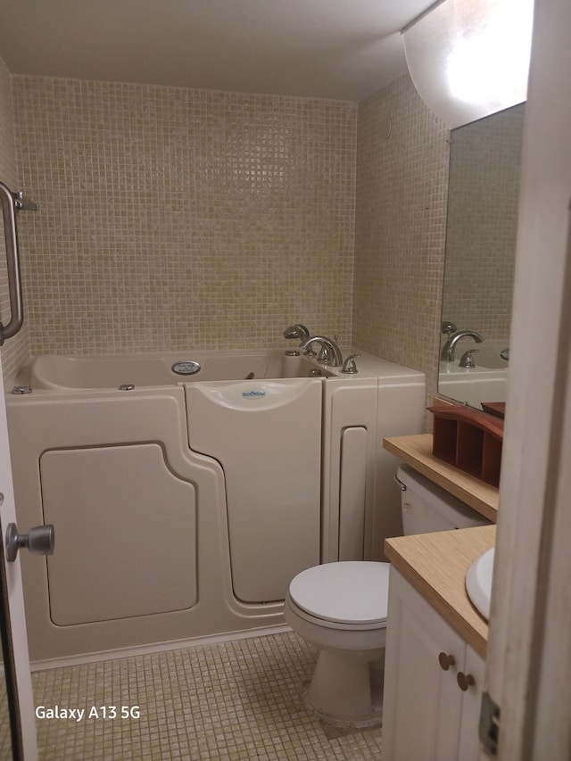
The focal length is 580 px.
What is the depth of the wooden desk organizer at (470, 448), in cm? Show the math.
Edges: (435, 399), (498, 487)
Actual span: about 32.5 cm
Span in the image = sqrt((498 - 435)^2 + (487 - 399)^2) = 108 px
Depth = focal length * actual span / span in the image = 580 * 32.5 / 108 = 174.5 cm
